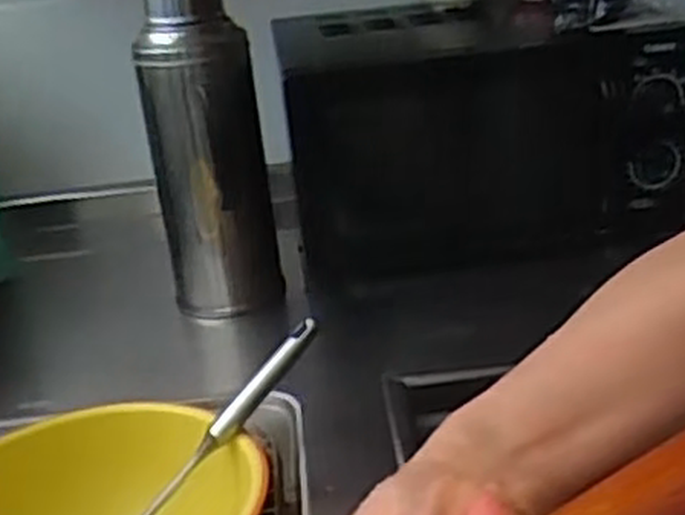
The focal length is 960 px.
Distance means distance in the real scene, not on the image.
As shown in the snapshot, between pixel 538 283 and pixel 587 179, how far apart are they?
143 mm

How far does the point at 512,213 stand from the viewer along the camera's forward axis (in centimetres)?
115.2

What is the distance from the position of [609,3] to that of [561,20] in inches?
2.09

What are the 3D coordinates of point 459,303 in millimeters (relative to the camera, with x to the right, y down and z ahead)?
(144, 56, 1185)

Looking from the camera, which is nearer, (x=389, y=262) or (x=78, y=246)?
(x=389, y=262)

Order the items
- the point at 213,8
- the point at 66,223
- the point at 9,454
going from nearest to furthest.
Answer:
the point at 9,454 < the point at 213,8 < the point at 66,223

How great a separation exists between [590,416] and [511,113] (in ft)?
2.342

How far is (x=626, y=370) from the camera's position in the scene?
427mm

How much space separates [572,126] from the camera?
108.1 cm

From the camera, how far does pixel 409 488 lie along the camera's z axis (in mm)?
385

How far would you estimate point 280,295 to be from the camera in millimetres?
1174

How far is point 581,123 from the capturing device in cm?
107.9

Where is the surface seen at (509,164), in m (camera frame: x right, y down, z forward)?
(0.197, -0.110, 1.122)

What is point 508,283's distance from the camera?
117.6 centimetres

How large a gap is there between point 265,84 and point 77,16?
0.997 feet

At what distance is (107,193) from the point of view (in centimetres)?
144.9

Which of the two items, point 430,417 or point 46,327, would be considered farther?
point 46,327

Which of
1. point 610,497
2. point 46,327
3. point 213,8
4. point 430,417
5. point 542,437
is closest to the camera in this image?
point 610,497

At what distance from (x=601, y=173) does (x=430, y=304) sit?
259 mm

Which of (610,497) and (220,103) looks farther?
(220,103)

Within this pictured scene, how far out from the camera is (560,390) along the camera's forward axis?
16.78 inches

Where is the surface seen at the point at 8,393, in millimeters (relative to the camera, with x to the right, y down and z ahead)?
(-423, 172, 1226)

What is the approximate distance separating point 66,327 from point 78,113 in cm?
56.3
